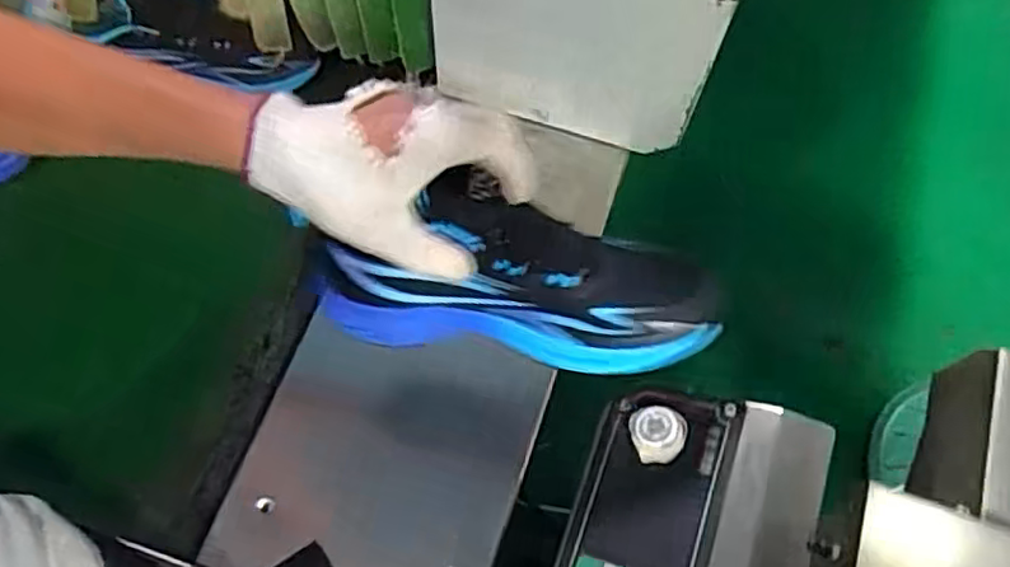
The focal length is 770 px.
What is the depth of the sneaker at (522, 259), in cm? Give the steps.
Edges: (323, 241), (722, 300)
Physical size parallel to the image plane ≈ 26.1 cm
Apparent size = √((722 − 323)² + (300 − 241)²) = 403 px
Distance = focal length × physical size ÷ apparent size = 770 × 26.1 ÷ 403 = 49.9 cm
